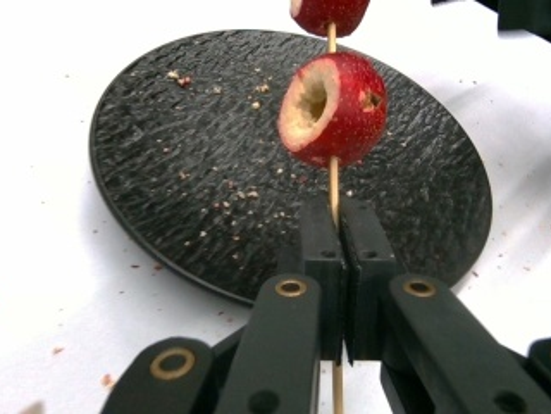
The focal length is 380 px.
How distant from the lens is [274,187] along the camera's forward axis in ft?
0.620

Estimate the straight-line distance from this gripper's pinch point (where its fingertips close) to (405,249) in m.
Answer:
0.074

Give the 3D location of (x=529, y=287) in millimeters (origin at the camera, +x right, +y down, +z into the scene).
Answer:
(133, 42, 188)

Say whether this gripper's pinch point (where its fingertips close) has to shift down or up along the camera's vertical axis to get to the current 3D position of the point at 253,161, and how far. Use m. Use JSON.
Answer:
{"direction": "up", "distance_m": 0.032}

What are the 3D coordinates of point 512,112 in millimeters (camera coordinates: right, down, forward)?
(196, -78, 297)

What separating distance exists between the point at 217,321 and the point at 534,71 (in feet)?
1.284

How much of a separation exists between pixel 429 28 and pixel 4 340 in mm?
418

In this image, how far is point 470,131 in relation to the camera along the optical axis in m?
0.269

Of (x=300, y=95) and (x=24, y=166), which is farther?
(x=24, y=166)

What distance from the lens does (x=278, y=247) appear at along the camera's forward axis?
16.3cm

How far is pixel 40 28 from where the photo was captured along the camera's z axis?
254 mm

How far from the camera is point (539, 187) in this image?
0.242 meters

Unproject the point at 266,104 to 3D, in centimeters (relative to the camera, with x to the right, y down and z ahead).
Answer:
(-0.5, -6.3, 23.0)

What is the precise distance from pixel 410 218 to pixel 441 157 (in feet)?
0.178

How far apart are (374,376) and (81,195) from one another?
0.151 m

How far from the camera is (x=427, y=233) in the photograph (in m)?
0.177

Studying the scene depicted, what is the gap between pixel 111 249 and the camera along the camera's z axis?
16.3cm

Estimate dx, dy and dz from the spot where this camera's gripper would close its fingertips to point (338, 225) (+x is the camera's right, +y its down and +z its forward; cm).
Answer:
(0.1, -0.3, -1.8)

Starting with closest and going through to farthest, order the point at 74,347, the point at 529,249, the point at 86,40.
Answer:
the point at 74,347 < the point at 529,249 < the point at 86,40

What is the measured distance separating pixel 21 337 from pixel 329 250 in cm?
12.2

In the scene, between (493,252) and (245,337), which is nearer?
(245,337)

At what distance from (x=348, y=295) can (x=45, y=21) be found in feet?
0.940

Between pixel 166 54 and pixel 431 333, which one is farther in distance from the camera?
pixel 166 54

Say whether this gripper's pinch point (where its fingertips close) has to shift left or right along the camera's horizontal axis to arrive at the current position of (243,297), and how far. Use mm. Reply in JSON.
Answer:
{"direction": "left", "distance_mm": 27}

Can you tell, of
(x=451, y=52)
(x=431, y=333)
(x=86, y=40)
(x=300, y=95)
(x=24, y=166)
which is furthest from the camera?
(x=451, y=52)

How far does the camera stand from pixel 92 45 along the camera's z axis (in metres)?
0.252

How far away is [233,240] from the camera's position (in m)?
0.159
